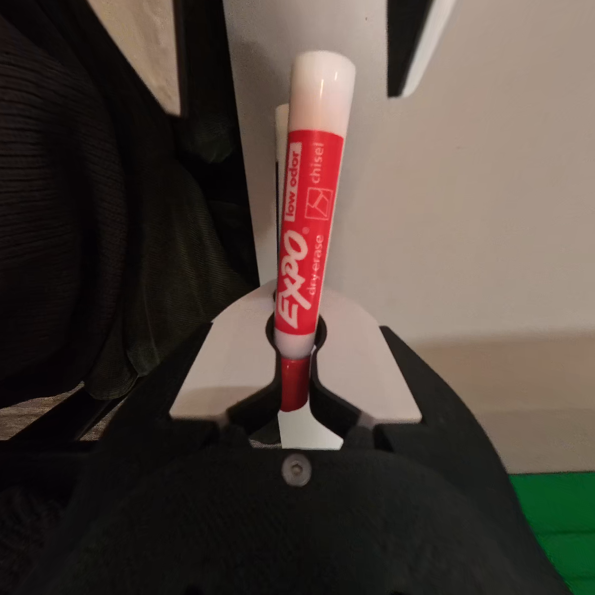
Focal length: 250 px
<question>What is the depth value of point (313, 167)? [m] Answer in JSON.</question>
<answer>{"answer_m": 0.072}</answer>
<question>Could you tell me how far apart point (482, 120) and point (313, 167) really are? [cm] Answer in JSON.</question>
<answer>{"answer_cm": 16.7}</answer>
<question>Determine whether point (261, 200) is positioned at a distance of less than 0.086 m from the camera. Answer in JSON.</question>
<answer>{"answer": false}</answer>
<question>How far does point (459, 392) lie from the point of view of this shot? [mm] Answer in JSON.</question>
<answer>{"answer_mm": 214}</answer>
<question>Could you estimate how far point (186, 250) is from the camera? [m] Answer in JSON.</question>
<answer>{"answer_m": 0.244}</answer>
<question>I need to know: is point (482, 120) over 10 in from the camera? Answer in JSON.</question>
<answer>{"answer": false}</answer>
